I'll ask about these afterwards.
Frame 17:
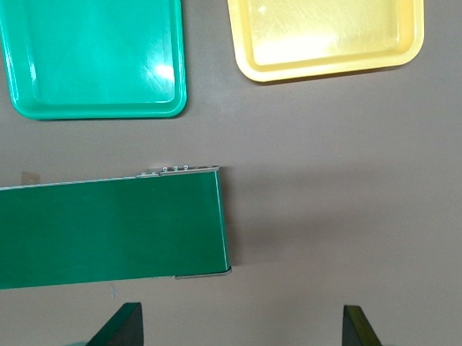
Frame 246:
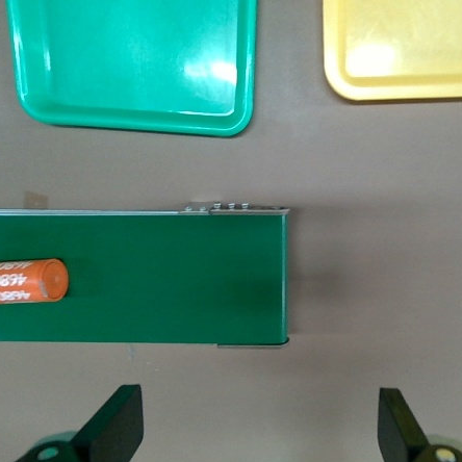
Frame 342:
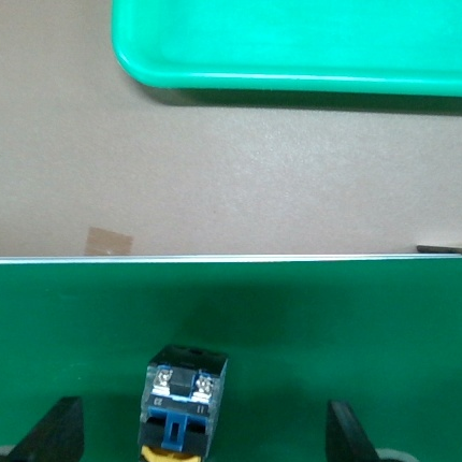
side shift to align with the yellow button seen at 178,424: 1.0 cm to the left
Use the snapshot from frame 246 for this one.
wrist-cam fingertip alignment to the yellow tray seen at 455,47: 19.1 cm to the right, then 24.8 cm up
